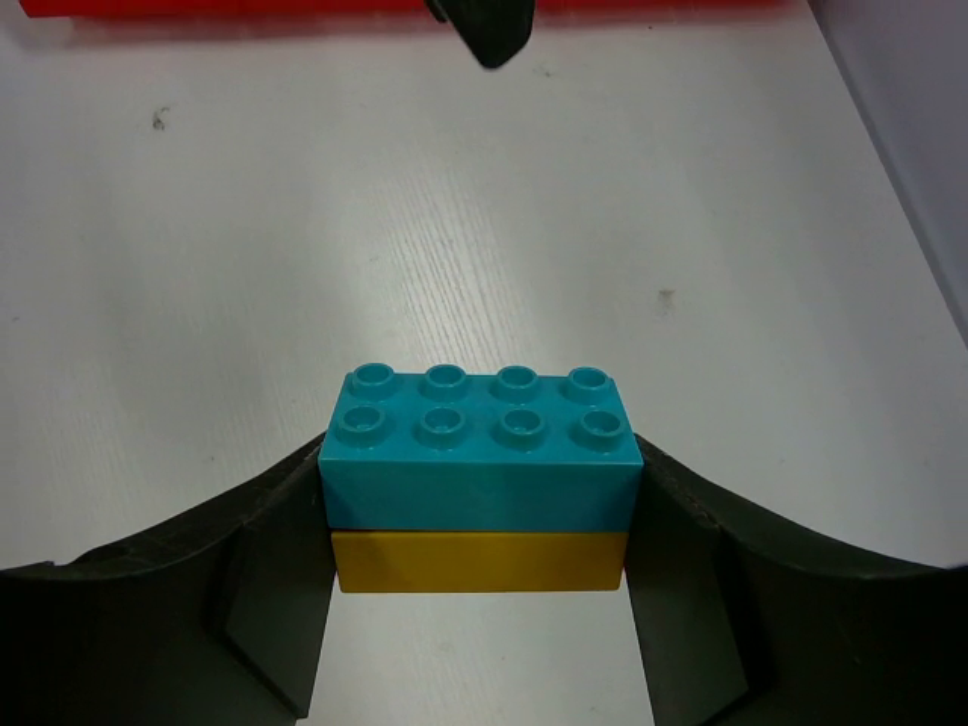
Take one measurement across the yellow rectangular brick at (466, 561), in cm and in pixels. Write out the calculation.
Physical size ~ 6.2 cm
Edges: (336, 561), (622, 561)
Size in the image = 622 - 336 = 286 px
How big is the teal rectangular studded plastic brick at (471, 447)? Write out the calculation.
Physical size ~ 6.4 cm
Edges: (324, 445), (639, 451)
Size in the image = sqrt((639 - 324)**2 + (451 - 445)**2) = 315 px
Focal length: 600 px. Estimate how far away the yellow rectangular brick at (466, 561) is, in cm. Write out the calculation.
Depth = focal length * physical size / size in the image = 600 * 6.2 / 286 = 13.0 cm
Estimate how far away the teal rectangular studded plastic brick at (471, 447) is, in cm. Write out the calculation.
Depth = focal length * physical size / size in the image = 600 * 6.4 / 315 = 12.2 cm
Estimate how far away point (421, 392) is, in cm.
13.2
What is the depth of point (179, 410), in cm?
33.4
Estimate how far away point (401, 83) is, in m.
0.416
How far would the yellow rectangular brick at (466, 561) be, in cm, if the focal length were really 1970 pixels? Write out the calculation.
Depth = focal length * physical size / size in the image = 1970 * 6.2 / 286 = 42.7 cm
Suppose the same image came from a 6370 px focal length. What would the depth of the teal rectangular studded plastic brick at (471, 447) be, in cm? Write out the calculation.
Depth = focal length * physical size / size in the image = 6370 * 6.4 / 315 = 129.4 cm
